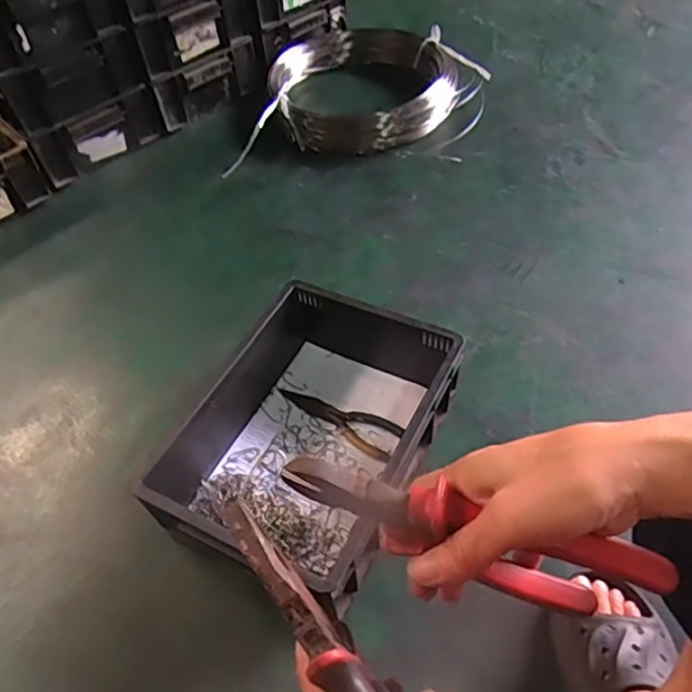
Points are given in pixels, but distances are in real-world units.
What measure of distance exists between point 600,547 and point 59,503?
67.4 cm

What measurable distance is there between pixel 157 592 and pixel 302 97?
99.8cm

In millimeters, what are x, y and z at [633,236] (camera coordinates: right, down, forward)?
(454, -173, 961)

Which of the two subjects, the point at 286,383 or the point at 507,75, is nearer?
the point at 286,383

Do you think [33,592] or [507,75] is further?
[507,75]

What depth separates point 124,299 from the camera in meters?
0.980

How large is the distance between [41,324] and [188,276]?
23.7 centimetres

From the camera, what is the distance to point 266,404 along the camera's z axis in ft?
2.660

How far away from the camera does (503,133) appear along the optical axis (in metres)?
1.187

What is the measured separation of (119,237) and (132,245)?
3.6 centimetres

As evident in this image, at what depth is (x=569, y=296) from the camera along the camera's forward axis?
90.2 cm

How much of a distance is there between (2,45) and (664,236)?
1095 millimetres

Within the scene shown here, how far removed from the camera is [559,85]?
1.276 metres

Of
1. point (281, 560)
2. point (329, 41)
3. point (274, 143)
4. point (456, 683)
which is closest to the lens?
point (281, 560)

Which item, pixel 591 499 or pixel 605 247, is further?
pixel 605 247

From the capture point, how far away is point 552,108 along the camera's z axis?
4.013 ft

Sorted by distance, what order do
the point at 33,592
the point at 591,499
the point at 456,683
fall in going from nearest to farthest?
the point at 591,499 < the point at 456,683 < the point at 33,592

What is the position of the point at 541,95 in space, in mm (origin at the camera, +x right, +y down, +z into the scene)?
(404, -518, 1262)

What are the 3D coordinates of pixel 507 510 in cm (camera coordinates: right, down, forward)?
(6.8, 6.9, 25.6)

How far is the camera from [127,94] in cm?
115.0

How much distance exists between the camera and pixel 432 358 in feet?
2.527

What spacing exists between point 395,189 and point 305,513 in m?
0.636

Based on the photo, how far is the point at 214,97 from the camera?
1.263 meters
